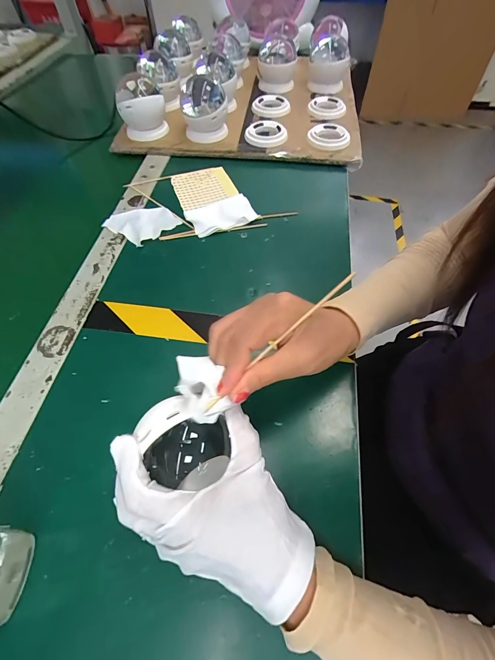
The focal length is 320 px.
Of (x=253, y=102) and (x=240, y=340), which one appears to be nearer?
(x=240, y=340)

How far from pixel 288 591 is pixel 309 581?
0.01 meters

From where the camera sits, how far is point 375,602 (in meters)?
0.19

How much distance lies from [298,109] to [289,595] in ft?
2.71

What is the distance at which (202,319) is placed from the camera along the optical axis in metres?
0.36

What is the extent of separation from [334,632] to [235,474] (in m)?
0.10

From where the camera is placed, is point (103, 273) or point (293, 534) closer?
point (293, 534)

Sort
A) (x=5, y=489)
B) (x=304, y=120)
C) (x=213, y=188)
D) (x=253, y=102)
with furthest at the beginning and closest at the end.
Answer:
(x=304, y=120)
(x=253, y=102)
(x=213, y=188)
(x=5, y=489)

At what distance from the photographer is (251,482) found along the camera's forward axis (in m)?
0.21

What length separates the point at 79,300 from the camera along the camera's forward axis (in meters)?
0.37

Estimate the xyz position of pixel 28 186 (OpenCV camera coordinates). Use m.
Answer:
(-0.797, -0.525, 1.148)

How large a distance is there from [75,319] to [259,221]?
0.27 meters

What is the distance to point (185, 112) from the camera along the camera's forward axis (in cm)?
51.6

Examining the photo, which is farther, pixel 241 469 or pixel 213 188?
pixel 213 188

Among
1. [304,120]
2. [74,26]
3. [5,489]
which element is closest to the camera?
[5,489]

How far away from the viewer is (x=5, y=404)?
0.30 m

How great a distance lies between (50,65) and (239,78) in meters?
0.84

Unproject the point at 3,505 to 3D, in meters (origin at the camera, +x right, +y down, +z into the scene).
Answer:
(-0.195, 0.140, 0.252)

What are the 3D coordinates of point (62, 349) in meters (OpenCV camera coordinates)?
(-0.197, 0.021, 0.336)

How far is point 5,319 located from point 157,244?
4.236 feet

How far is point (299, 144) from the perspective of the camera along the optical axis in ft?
2.44

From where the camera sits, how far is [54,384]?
315 mm

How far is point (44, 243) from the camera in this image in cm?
129.5
